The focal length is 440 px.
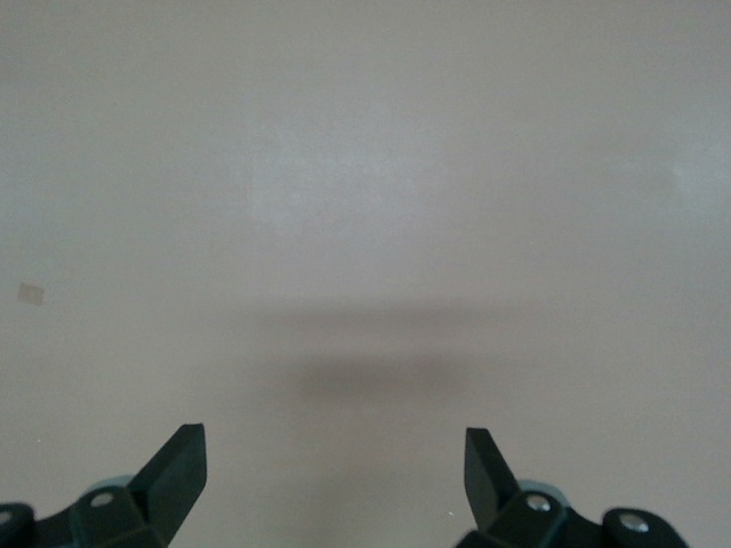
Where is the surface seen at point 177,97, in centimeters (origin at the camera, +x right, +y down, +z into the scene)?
(-23.3, -21.8, 53.7)

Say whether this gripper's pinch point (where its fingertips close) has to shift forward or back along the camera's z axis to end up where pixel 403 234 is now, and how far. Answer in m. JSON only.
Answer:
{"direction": "forward", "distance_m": 0.402}

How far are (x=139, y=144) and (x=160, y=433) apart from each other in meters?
0.37

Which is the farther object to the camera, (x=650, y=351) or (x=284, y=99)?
(x=650, y=351)

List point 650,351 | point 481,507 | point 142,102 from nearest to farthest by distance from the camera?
point 481,507, point 142,102, point 650,351

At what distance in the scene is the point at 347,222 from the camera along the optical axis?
56.1 cm

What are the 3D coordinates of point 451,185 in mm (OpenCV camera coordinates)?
(106, -115, 562)

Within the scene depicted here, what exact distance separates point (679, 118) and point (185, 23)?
0.63m

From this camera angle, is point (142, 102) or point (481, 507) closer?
point (481, 507)

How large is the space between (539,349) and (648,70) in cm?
38.4

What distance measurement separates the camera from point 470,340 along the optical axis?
583 millimetres

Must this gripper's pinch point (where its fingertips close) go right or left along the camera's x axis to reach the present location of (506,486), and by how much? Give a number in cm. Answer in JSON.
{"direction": "right", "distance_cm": 4.6}

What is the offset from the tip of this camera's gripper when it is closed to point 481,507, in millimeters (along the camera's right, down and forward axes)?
(43, 6, -39)

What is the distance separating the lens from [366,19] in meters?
0.54

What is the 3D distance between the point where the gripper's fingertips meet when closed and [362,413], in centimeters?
44.2

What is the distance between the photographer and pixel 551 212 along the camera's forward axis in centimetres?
57.0

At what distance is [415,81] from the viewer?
54.7 cm

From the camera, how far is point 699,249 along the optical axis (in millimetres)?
583

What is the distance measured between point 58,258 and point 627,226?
2.399 feet

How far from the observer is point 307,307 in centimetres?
57.0

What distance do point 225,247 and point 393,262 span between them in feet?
0.70

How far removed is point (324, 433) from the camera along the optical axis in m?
0.59

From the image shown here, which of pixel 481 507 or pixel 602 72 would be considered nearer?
pixel 481 507

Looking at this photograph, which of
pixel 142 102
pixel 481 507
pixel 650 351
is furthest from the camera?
pixel 650 351

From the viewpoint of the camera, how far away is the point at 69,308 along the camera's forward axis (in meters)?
0.56

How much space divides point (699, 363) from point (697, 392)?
0.04 metres

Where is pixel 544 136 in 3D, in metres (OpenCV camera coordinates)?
(0.224, -0.178, 0.560)
